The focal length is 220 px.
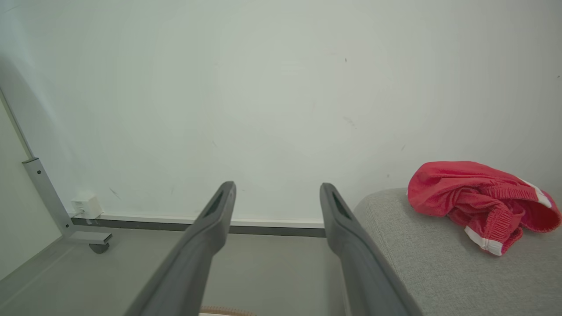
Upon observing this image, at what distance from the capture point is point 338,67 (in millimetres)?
566

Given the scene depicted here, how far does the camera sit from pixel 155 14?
57.1cm

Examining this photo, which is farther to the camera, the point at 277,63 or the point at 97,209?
the point at 97,209

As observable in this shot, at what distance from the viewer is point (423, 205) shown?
0.316 metres

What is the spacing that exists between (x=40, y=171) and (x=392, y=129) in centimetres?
114.2

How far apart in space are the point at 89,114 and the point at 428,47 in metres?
1.057

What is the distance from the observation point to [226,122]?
0.672m

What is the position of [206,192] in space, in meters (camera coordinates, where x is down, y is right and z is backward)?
(0.062, -0.275, -0.797)

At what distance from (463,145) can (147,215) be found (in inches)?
45.16

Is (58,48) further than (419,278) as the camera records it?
Yes

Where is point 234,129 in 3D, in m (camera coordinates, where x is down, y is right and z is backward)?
(-0.146, -0.145, -0.679)

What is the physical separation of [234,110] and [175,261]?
0.637 m

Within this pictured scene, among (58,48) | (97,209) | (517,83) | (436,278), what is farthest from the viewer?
(97,209)

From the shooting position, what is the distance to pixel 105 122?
731 mm

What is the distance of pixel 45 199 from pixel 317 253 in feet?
3.171

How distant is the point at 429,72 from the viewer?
0.538 m

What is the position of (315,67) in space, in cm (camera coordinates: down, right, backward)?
(-29.0, 9.3, -57.3)

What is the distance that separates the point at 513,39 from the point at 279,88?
584 millimetres

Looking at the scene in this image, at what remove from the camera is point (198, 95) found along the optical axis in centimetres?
64.8

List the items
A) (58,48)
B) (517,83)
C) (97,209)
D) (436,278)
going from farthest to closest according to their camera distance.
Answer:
(97,209) > (58,48) > (517,83) > (436,278)

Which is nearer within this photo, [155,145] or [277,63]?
[277,63]

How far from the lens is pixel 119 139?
0.750m

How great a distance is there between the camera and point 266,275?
0.684m
